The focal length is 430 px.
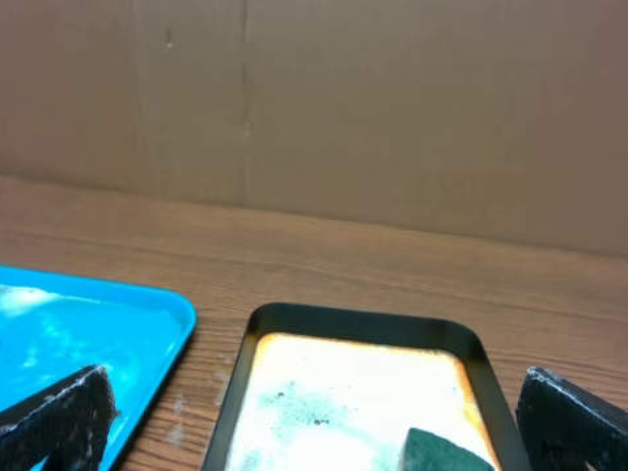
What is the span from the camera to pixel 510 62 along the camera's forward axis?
1.704 feet

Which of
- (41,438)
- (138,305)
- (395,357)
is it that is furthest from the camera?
(138,305)

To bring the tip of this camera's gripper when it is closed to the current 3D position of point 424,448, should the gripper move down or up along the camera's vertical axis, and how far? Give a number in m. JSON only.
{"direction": "down", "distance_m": 0.092}

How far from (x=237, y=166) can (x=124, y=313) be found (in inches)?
11.63

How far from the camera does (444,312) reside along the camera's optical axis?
1.462ft

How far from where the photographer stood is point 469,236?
63.2 cm

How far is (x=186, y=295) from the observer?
16.98 inches

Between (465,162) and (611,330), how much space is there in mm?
266

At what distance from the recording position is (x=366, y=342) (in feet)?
1.20

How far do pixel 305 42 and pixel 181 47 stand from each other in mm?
165

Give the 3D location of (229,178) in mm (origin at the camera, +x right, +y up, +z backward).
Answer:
(-126, 85, -633)

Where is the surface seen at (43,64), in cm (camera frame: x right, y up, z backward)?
(-38.1, 24.1, -59.0)

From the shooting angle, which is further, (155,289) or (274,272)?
(274,272)

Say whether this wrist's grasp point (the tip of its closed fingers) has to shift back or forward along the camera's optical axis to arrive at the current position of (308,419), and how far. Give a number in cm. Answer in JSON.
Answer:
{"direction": "forward", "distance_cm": 19.8}

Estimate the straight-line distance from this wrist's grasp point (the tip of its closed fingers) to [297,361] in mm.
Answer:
256

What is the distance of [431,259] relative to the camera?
55.0cm

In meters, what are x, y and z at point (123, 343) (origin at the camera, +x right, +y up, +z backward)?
(-0.160, -0.091, -0.356)

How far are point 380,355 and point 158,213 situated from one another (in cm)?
39.6

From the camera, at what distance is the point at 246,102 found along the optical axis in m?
0.58

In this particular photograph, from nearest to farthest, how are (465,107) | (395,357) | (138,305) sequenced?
1. (395,357)
2. (138,305)
3. (465,107)

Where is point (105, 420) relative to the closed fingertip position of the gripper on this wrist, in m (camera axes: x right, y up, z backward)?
(-0.046, -0.007, 0.001)

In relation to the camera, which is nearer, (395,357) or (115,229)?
(395,357)

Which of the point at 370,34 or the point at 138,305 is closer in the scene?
the point at 138,305

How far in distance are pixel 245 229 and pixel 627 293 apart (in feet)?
1.61

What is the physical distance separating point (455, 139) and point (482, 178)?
6.9 cm

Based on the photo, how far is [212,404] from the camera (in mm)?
309

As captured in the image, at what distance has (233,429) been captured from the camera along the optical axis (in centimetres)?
28.0
